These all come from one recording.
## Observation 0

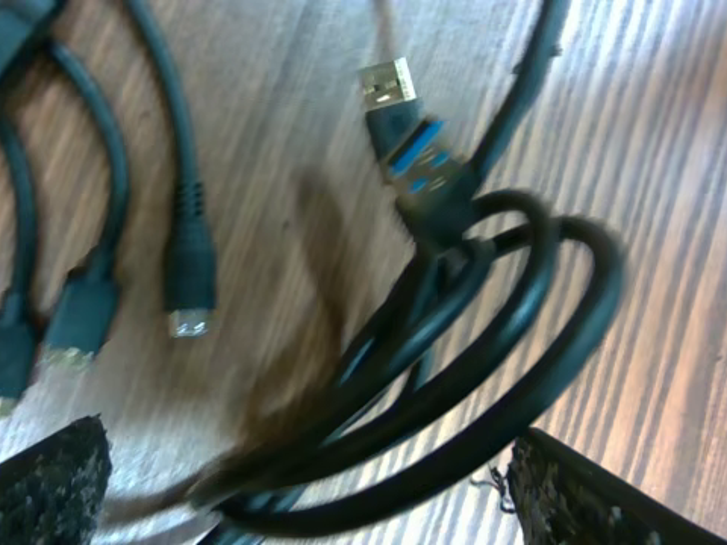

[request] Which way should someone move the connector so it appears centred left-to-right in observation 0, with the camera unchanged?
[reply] right
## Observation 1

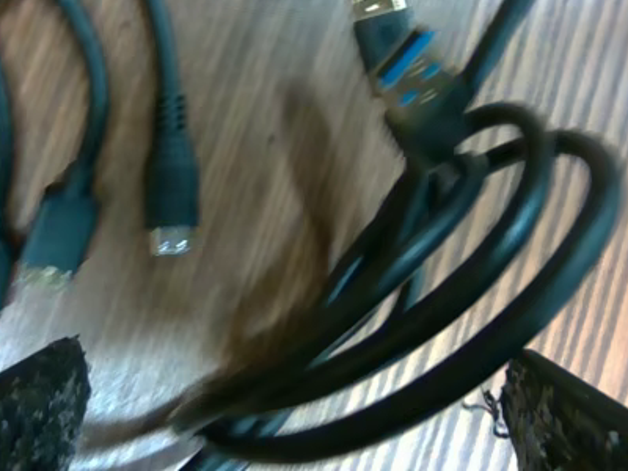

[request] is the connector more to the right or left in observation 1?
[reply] left
